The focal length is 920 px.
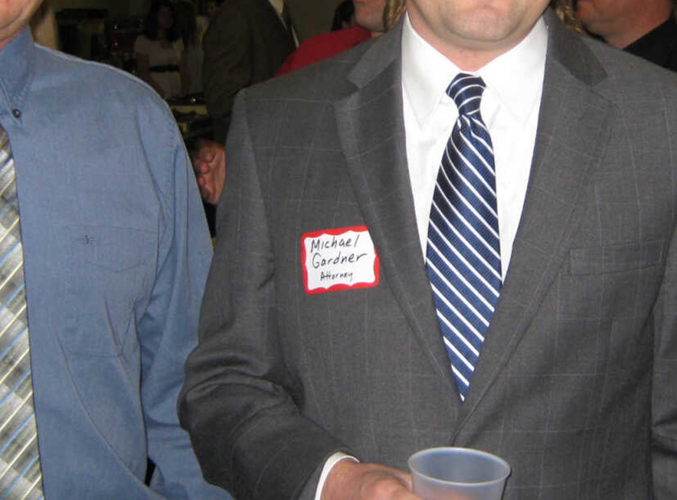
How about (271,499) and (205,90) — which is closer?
(271,499)

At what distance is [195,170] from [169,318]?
1069 mm

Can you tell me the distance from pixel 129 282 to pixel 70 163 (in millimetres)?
204

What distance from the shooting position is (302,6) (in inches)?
489

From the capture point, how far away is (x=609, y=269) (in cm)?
125

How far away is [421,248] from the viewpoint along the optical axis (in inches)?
50.9

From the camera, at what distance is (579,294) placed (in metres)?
1.24

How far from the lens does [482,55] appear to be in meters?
1.39

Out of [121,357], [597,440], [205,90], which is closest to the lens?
[597,440]

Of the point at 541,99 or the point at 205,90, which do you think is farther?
the point at 205,90

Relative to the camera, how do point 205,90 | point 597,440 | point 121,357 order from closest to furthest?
point 597,440
point 121,357
point 205,90

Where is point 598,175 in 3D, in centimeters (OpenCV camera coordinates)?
(37, -11, 128)

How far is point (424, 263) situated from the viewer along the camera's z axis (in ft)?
4.24

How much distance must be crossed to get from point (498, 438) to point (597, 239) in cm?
31

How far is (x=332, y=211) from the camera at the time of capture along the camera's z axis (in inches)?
53.5

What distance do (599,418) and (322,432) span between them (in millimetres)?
388

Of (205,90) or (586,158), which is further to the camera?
(205,90)

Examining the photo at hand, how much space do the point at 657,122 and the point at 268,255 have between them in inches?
24.2

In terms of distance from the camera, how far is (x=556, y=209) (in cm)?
126

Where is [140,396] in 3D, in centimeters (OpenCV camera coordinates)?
(-32, 24, 158)

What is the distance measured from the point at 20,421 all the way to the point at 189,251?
1.21 ft

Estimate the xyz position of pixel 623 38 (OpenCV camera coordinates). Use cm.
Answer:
(108, -80, 335)

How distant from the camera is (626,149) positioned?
130cm
